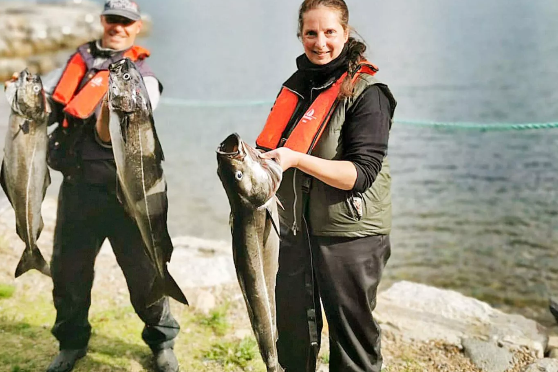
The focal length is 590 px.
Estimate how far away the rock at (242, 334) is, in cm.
512.9
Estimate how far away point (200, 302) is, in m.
5.758
